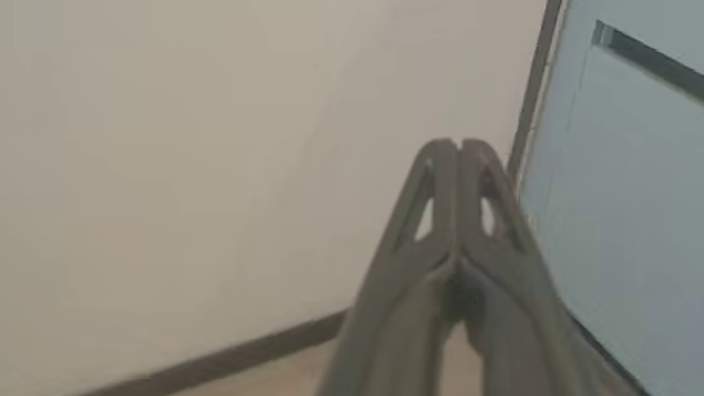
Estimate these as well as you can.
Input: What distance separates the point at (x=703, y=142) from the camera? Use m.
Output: 0.601 m
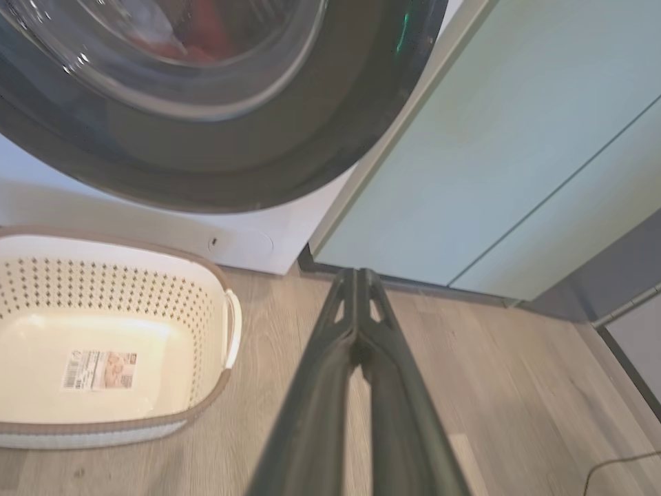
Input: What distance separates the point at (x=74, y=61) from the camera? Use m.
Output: 0.382 m
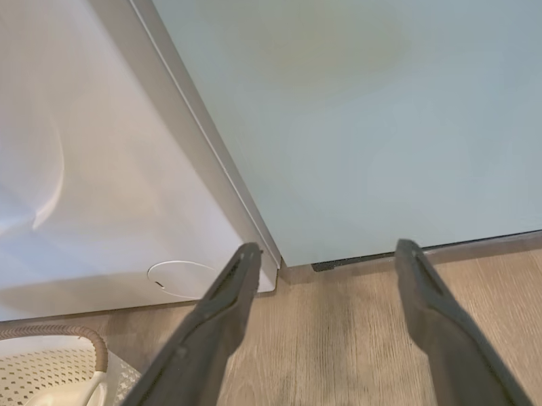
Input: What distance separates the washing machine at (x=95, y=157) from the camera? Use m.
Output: 0.330 m
